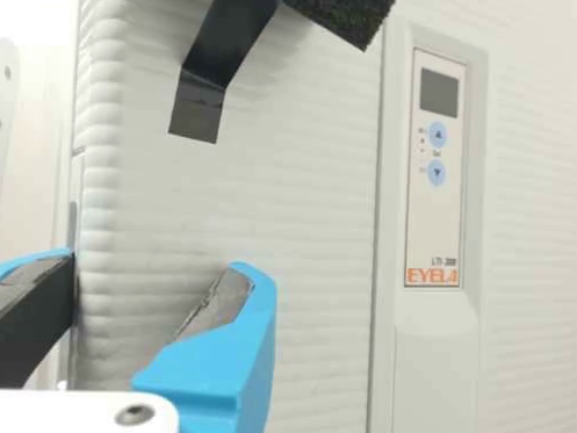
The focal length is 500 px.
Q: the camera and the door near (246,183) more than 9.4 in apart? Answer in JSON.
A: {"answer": false}
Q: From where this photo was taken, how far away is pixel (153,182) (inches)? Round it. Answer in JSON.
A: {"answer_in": 5}
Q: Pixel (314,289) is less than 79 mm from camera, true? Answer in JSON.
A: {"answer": false}
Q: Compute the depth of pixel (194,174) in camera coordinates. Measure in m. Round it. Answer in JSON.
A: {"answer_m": 0.13}
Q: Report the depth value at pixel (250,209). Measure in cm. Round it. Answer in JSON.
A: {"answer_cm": 14}
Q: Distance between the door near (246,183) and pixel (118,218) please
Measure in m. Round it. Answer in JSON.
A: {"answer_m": 0.04}
